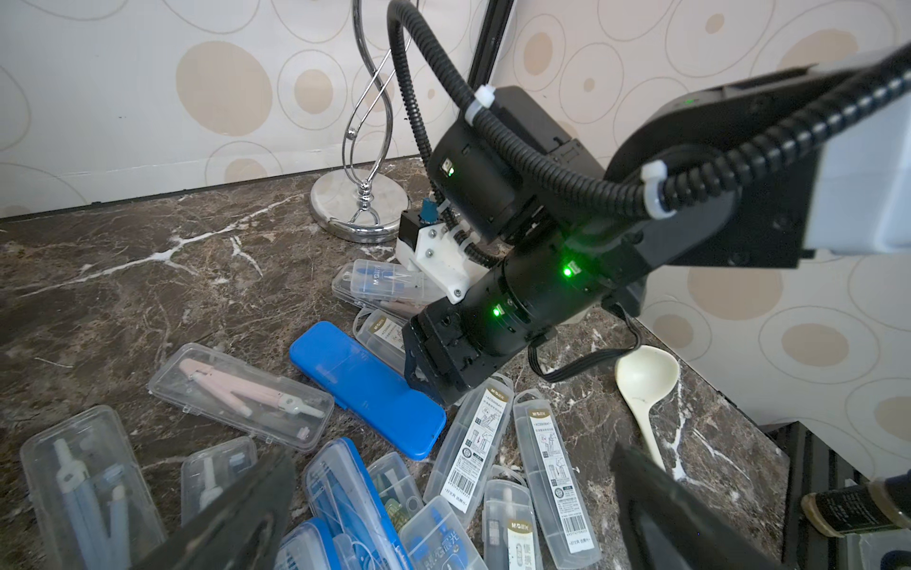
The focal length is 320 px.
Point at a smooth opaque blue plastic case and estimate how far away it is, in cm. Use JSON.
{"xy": [368, 388], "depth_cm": 29.3}
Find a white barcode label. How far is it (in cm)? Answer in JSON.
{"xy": [558, 468], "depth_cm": 29.6}
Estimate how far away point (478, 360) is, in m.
0.235
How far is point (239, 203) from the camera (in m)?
0.417
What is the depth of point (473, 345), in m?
0.235
